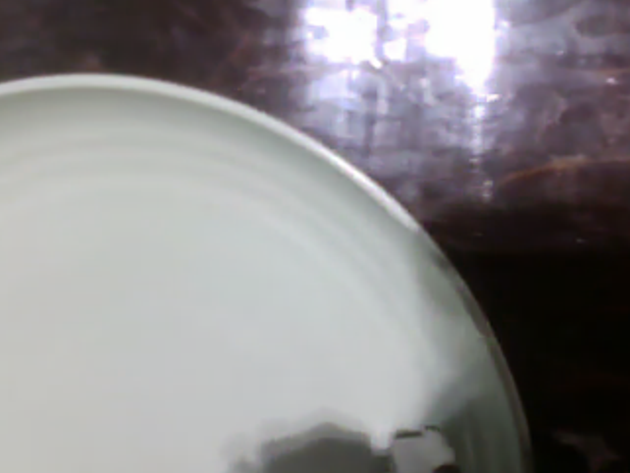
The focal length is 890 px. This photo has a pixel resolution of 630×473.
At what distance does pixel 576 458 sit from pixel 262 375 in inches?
3.22

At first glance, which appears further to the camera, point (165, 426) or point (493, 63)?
point (165, 426)

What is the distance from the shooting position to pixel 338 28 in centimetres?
21.7

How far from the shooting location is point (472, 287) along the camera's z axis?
0.721 ft

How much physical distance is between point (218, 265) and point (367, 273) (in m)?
0.04

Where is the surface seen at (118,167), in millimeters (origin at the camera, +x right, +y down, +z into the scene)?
(-49, -17, 222)

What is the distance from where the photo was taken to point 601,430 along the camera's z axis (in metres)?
0.22

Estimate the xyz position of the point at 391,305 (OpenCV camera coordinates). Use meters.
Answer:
(0.019, 0.017, 0.217)

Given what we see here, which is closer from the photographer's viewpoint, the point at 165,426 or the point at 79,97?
the point at 79,97

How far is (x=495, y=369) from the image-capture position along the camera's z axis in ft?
0.69

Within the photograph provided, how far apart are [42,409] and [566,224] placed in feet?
0.47

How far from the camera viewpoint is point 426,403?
0.697 ft

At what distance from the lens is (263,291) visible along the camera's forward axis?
0.22 m

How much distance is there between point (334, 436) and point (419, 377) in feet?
0.09

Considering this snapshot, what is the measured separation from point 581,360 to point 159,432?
0.11 meters

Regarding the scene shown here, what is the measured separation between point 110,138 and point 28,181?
0.084ft

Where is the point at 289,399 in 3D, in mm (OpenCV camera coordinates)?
(-7, 42, 227)

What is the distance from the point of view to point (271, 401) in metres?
0.23

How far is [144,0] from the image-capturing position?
0.22 meters

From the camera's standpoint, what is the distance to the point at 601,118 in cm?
21.1
